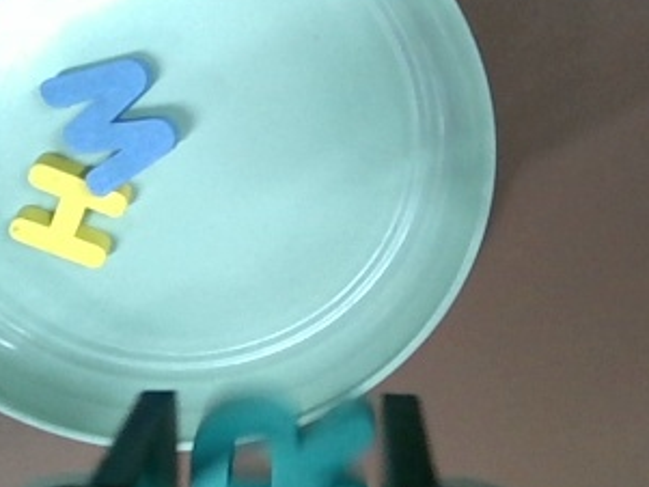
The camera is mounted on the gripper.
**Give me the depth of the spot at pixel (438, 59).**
about 24.0 cm

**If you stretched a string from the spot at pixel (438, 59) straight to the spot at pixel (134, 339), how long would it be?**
about 14.1 cm

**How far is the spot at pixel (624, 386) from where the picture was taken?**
about 32.1 cm

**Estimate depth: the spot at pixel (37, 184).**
about 26.0 cm

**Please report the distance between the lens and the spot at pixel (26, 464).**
about 32.5 cm

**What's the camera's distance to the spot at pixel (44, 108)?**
about 25.3 cm

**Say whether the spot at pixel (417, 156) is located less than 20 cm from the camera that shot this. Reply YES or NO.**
NO

